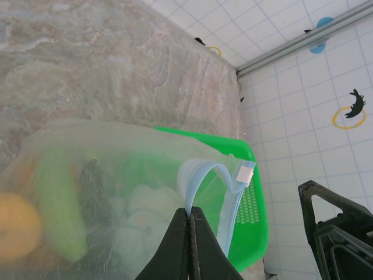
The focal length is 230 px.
Prompt: Looking at this photo, what's the depth of the green toy cucumber at pixel (59, 204)? (Unit: mm)
Response: 277 millimetres

Prompt: Estimate the camera's range to the spot at (89, 33). (Unit: mm)
Response: 425 millimetres

Prompt: Taking depth into account, what's the distance between the green toy cucumber at pixel (59, 204) and the spot at (141, 30)? (Unit: mm)
Response: 425 millimetres

